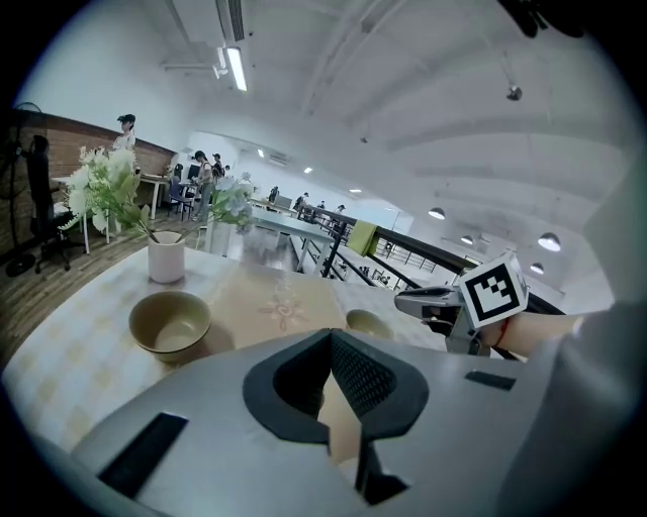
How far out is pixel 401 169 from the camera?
12.651 feet

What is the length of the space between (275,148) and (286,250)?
252.8 centimetres

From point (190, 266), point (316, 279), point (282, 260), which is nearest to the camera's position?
point (190, 266)

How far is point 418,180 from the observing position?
13.352 ft

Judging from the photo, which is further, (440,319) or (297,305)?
(297,305)

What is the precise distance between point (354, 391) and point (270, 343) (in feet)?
0.183

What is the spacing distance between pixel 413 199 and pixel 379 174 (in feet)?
4.831

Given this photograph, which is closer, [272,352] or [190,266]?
[272,352]

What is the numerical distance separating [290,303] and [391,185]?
15.534ft

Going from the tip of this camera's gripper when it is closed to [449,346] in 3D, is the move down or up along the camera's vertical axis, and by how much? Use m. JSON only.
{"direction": "down", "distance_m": 0.074}

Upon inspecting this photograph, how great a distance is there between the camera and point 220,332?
0.208 metres

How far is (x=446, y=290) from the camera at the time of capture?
8.14 inches

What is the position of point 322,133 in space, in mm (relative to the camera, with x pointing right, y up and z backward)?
(-86, 3082, -3209)

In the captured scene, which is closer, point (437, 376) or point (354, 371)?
point (437, 376)

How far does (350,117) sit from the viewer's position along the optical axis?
2.823 meters

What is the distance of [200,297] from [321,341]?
0.303 m

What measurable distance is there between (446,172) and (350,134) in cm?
277.1

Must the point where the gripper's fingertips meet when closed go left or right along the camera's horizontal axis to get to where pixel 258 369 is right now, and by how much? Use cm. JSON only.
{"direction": "left", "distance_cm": 3.8}

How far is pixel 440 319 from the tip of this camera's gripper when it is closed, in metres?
0.178

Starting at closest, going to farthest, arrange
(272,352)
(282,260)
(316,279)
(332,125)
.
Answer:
(272,352)
(316,279)
(282,260)
(332,125)

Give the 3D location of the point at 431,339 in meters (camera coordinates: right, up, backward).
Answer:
(0.330, -0.263, -0.391)

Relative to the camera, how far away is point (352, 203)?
4.983 metres

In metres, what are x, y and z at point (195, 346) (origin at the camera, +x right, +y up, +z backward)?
(-0.191, -0.133, -0.163)

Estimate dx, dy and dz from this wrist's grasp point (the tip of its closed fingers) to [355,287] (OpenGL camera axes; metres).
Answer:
(0.107, -0.069, -0.486)

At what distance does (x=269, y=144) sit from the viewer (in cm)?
305.7

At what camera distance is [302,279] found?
0.505m

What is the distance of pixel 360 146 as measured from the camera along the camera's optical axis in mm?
3460
